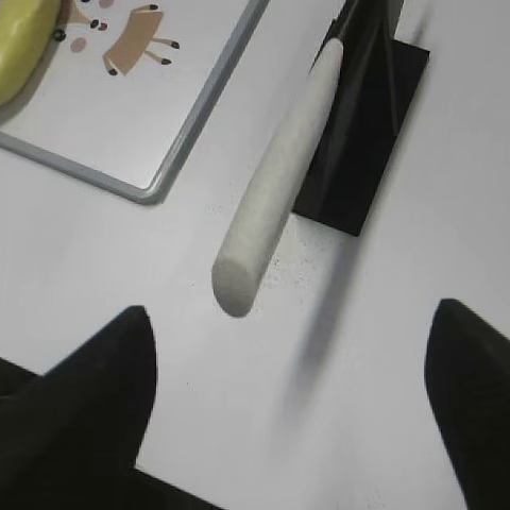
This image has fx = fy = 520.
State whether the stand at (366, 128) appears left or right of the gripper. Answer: right
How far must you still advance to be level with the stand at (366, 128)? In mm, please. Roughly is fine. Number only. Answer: 254
